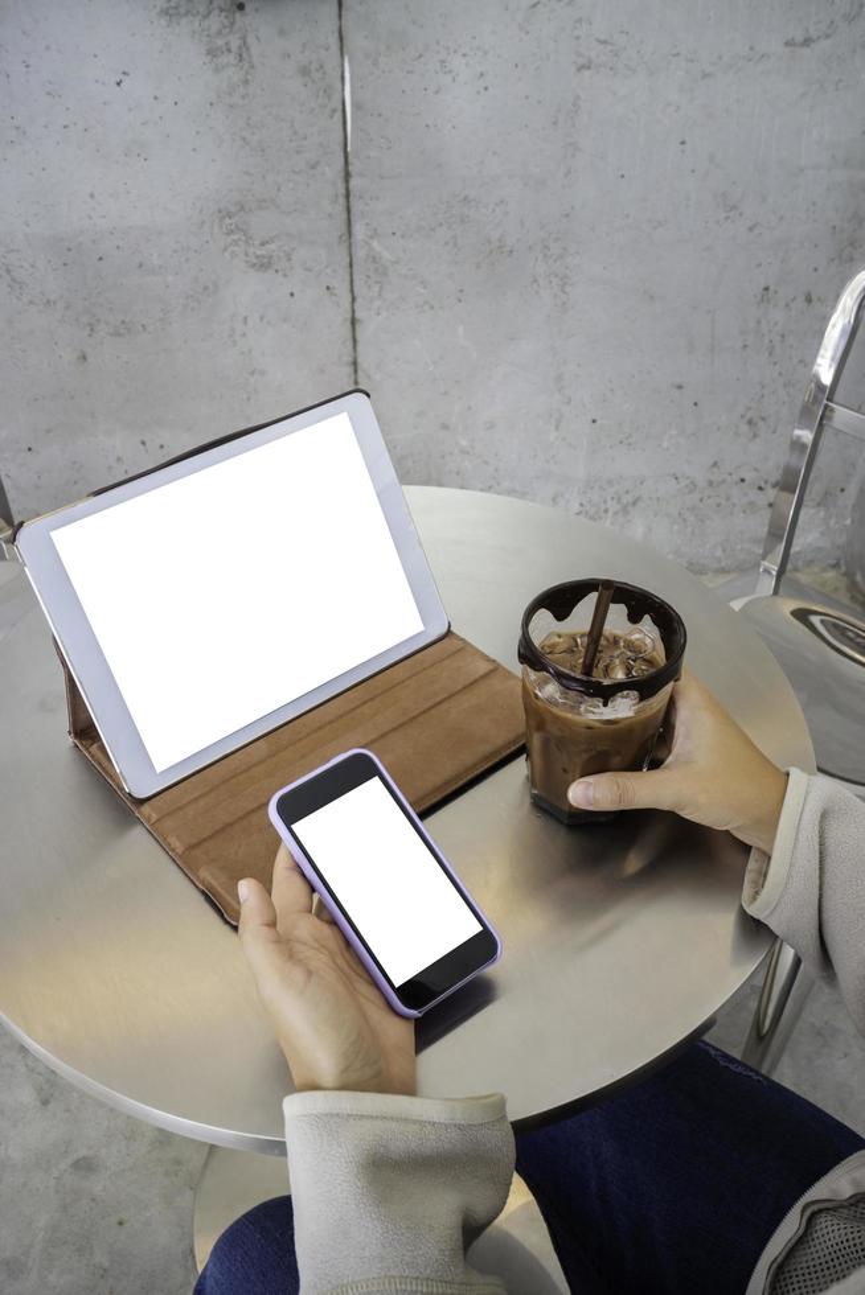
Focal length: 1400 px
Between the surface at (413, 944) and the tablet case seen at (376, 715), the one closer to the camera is the surface at (413, 944).
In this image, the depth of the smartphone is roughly 66.9 centimeters.
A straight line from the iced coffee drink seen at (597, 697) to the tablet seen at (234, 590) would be 20.5 centimeters long.
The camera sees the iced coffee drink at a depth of 67.3 centimeters.
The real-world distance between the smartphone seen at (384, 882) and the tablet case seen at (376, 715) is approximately 13.2 centimeters.
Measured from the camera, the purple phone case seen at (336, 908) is 65.5 centimeters away.
